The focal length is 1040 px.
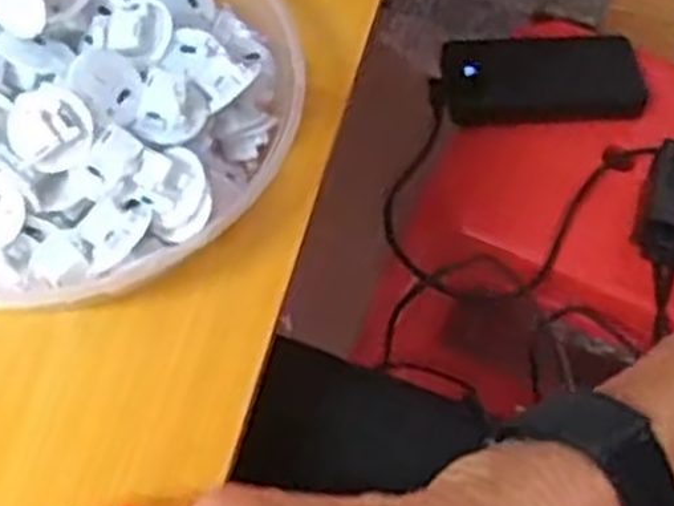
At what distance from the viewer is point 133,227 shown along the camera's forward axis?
0.421 meters

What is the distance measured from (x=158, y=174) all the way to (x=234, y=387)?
9.3 cm

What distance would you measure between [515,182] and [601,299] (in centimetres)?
14.6

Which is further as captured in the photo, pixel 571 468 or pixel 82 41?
pixel 82 41

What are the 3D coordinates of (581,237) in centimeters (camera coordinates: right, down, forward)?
(18.1, -1.2, 76.6)

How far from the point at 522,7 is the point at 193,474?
2.989 feet

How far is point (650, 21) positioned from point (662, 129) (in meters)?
0.259

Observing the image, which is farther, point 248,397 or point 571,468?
point 248,397

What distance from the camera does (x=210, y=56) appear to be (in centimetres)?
44.9

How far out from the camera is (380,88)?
1220 mm

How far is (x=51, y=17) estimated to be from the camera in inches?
17.66

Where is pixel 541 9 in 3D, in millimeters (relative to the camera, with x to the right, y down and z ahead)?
(232, -274, 1159)

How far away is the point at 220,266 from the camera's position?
17.95 inches

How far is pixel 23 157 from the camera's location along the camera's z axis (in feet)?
1.347

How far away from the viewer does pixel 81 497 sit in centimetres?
40.6

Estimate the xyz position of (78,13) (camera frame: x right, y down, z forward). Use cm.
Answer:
(-11.4, -10.6, 45.7)

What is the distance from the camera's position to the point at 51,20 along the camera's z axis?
449mm

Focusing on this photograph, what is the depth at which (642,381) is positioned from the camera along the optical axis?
0.314 m

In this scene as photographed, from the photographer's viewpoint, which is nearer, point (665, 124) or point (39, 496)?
point (39, 496)

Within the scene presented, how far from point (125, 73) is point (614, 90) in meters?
0.489

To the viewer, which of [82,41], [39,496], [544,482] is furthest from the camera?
[82,41]

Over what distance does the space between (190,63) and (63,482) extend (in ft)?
0.601

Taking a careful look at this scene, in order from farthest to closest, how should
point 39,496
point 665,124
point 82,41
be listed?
point 665,124
point 82,41
point 39,496
